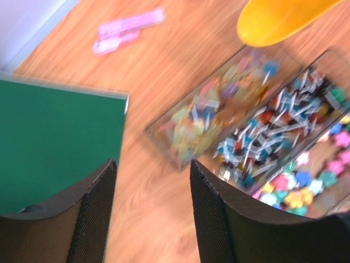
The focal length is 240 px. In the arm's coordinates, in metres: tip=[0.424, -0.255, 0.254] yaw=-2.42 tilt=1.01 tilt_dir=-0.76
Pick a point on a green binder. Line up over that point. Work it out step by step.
Green binder: pixel (26, 142)
Spot straight below the gripper: (172, 164)
Offset right in the picture ~ -0.231 m
Offset up in the picture ~ 0.030 m
Picture right, in the arm's axes = (cos(yaw), sin(yaw)) = (cos(-2.42), sin(-2.42)) = (-0.751, -0.661)
Picture up, in the arm's axes = (-sin(yaw), cos(yaw)) = (0.661, -0.751)
Move = offset right * picture right + offset up * picture up = -0.231 * (-0.751, -0.661) + 0.030 * (0.661, -0.751) = (0.193, 0.130) m
Target = tip + move = (0.424, -0.255) + (0.193, 0.130) = (0.617, -0.125) m
Distance to move = sqrt(0.193**2 + 0.130**2) = 0.233 m
Lined up before moving (within 0.02 m)? 0.233 >= 0.02, so no
